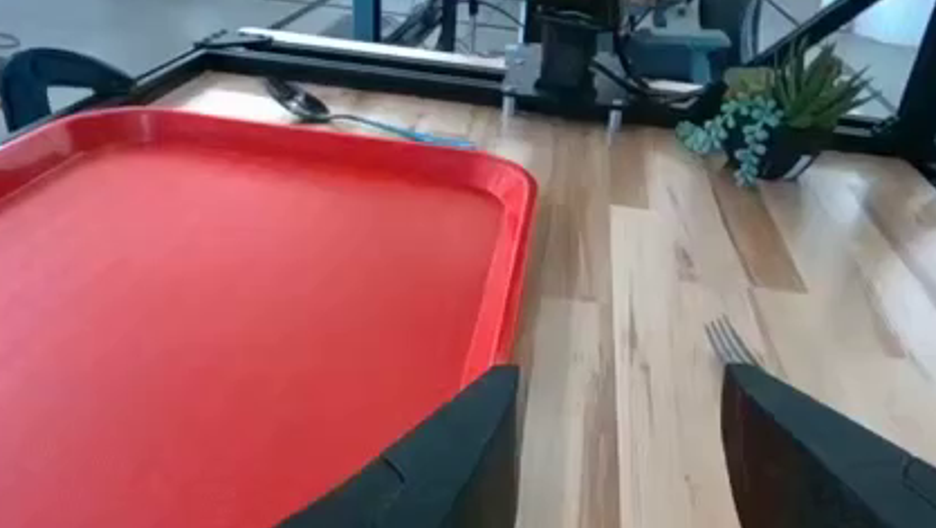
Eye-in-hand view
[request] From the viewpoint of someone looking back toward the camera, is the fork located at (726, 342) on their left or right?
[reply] Left.
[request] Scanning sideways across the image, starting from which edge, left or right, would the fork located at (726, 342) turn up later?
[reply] Left.
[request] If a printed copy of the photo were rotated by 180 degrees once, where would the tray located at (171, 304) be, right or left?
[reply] Right.
